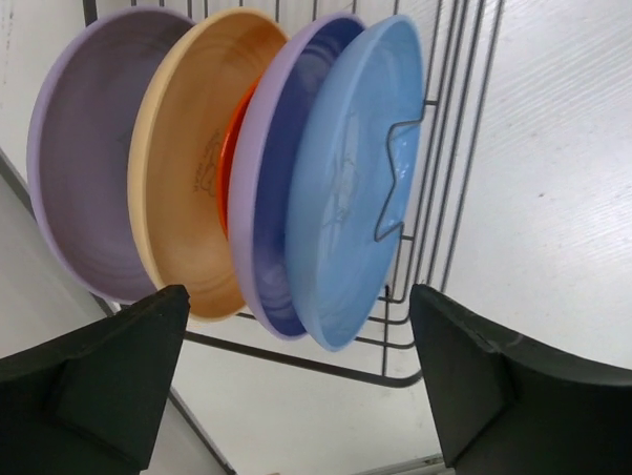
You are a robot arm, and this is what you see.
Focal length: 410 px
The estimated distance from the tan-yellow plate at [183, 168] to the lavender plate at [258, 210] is 7.9 cm.
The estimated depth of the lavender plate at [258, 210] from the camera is 17.9 cm.
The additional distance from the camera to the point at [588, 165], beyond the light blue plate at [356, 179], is 5.3 cm.
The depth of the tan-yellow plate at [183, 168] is 23.3 cm.
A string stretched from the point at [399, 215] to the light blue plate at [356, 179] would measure 7.9 cm.
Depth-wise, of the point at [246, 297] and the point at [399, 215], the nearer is the point at [246, 297].
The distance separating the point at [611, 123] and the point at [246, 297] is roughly 29.3 cm.
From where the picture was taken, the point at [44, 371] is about 7.3 cm away.
